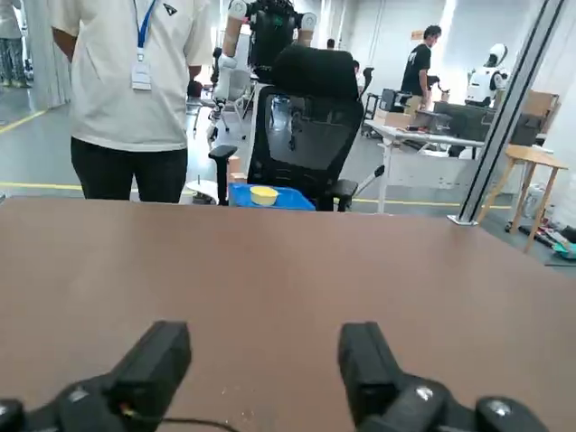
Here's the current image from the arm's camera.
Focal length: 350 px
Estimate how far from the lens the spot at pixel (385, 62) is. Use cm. Somewhere near 569.4 cm.
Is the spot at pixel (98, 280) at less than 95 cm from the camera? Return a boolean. True
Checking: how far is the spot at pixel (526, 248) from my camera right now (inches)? Around 106.3 in.
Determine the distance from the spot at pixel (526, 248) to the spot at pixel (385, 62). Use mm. ~4076 mm
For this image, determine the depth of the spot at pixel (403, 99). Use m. Roughly 2.562 m.
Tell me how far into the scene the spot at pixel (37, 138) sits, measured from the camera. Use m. It's 3.601 m away.
